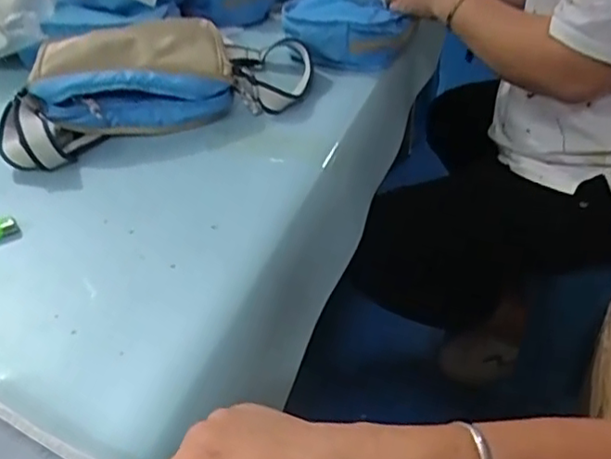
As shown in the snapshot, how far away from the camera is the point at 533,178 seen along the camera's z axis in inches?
33.53

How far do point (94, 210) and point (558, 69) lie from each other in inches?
19.71

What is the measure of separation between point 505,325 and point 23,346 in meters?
0.81

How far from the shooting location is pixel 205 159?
64.0 centimetres

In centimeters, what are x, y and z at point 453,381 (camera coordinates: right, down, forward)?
(28.4, 29.1, 117.3)

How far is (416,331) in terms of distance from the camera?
1.08 m

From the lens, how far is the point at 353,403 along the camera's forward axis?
3.822 ft

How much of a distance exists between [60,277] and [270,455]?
31.8cm

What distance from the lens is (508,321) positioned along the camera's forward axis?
104.7cm

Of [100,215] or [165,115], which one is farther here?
[165,115]

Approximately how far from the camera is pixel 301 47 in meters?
0.77

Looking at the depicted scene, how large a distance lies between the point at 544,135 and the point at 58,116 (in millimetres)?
611

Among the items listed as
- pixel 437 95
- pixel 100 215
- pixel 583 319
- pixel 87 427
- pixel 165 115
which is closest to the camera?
pixel 87 427

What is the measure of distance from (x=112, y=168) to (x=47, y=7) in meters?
0.33

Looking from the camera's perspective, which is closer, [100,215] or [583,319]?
[100,215]

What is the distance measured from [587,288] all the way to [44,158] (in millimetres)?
784

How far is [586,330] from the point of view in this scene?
100.9 centimetres

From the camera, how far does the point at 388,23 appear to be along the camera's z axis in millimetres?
748

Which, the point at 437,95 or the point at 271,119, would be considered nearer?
the point at 271,119

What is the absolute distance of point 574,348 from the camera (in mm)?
1038

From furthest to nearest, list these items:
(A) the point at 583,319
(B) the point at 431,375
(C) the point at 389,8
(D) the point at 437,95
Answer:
(D) the point at 437,95, (B) the point at 431,375, (A) the point at 583,319, (C) the point at 389,8

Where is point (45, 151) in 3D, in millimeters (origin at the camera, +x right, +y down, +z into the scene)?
(-262, -79, 625)

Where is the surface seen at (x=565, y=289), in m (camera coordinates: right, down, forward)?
(0.403, 0.094, 0.955)
